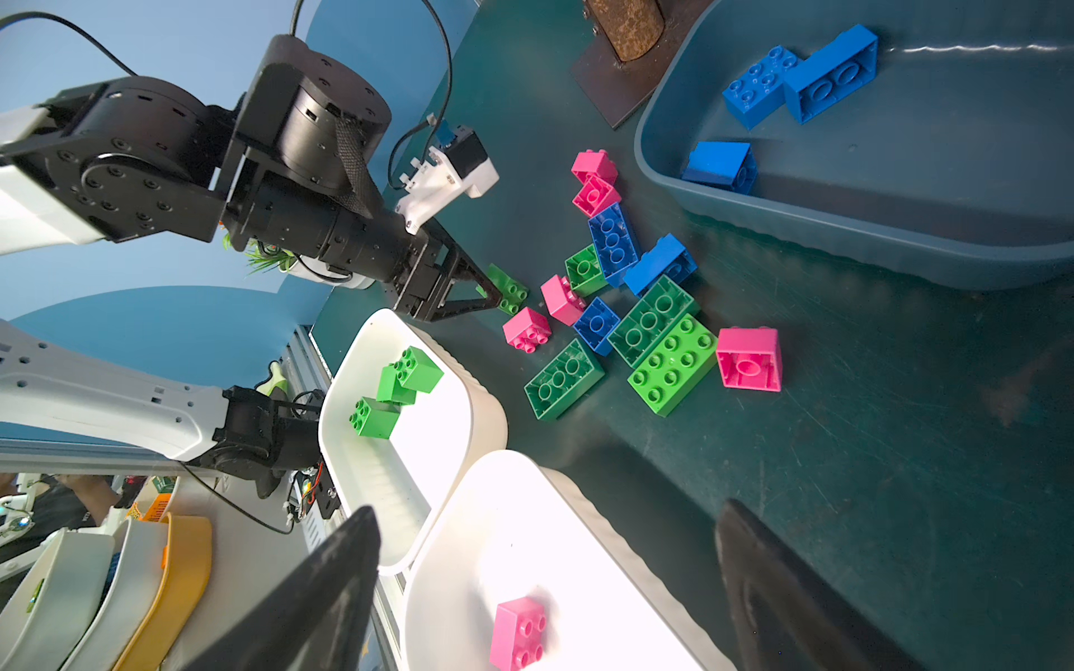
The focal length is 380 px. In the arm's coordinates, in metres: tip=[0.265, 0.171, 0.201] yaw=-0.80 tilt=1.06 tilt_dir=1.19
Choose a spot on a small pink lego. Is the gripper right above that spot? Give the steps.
Small pink lego: at (747, 348)
Spot straight below the gripper: (714, 511)
Error right in the image ≈ 0.043 m
Error up in the image ≈ 0.083 m
Image right, in the arm's axes = (cos(yaw), sin(yaw)) = (cos(-0.80), sin(-0.80)) = (0.697, -0.717)
Image up, in the arm's axes = (-sin(yaw), cos(yaw)) = (0.717, 0.697)
Move = error right * image right + error up * image up = 0.043 * (0.697, -0.717) + 0.083 * (0.717, 0.697) = (0.089, 0.027) m
Target = tip + move = (0.265, 0.171) + (0.089, 0.027) = (0.354, 0.198) m
Distance to move = sqrt(0.089^2 + 0.027^2) = 0.093 m
Lined up (within 0.02 m)? 0.093 >= 0.02, so no
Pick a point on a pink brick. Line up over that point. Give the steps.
Pink brick: at (564, 303)
Spot straight below the gripper: (714, 511)
Error right in the image ≈ -0.085 m
Error up in the image ≈ 0.149 m
Image right, in the arm's axes = (cos(yaw), sin(yaw)) = (cos(-0.80), sin(-0.80)) = (0.697, -0.717)
Image up, in the arm's axes = (-sin(yaw), cos(yaw)) = (0.717, 0.697)
Move = error right * image right + error up * image up = -0.085 * (0.697, -0.717) + 0.149 * (0.717, 0.697) = (0.048, 0.165) m
Target = tip + move = (0.265, 0.171) + (0.048, 0.165) = (0.313, 0.336) m
Distance to move = sqrt(0.048^2 + 0.165^2) = 0.172 m
Lined up before moving (within 0.02 m)? 0.172 >= 0.02, so no
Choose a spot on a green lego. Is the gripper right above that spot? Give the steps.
Green lego: at (572, 371)
Spot straight below the gripper: (714, 511)
Error right in the image ≈ -0.089 m
Error up in the image ≈ 0.099 m
Image right, in the arm's axes = (cos(yaw), sin(yaw)) = (cos(-0.80), sin(-0.80)) = (0.697, -0.717)
Image up, in the arm's axes = (-sin(yaw), cos(yaw)) = (0.717, 0.697)
Move = error right * image right + error up * image up = -0.089 * (0.697, -0.717) + 0.099 * (0.717, 0.697) = (0.009, 0.133) m
Target = tip + move = (0.265, 0.171) + (0.009, 0.133) = (0.274, 0.304) m
Distance to move = sqrt(0.009^2 + 0.133^2) = 0.133 m
Lined up (within 0.02 m)? 0.133 >= 0.02, so no
